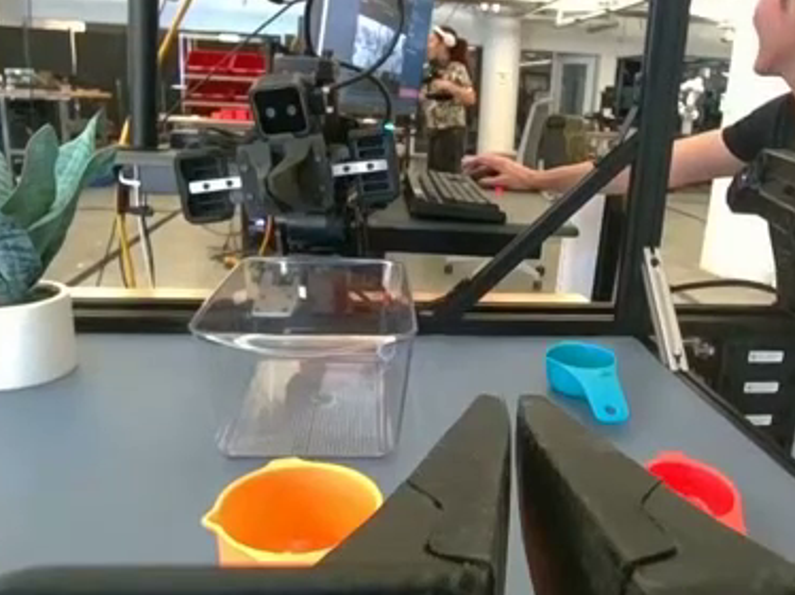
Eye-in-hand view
What is the two-direction offset between the gripper axis and the red cup (millimeters)? Answer: 155mm right, 205mm down
How far forward until the jaws are level with the red cup (millimeters)? Answer: Approximately 283mm
